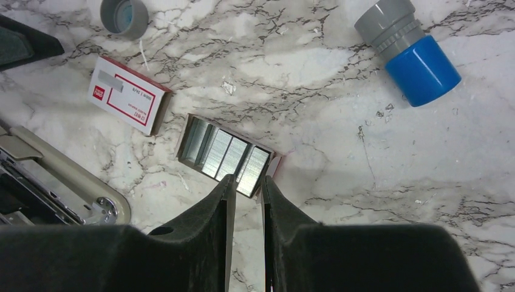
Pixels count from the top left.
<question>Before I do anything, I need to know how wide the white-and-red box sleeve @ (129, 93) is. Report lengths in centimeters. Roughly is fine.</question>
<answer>about 4 centimeters</answer>
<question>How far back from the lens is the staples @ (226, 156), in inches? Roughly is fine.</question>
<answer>about 8 inches</answer>
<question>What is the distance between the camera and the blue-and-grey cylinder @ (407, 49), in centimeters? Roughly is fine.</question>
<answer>about 14 centimeters</answer>
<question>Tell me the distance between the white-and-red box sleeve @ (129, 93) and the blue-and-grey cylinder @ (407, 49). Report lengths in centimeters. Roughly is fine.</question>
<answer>about 20 centimeters</answer>
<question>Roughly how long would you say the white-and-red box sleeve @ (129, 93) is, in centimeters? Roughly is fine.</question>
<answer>about 7 centimeters</answer>
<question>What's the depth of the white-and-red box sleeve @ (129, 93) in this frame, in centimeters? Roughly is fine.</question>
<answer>about 21 centimeters</answer>
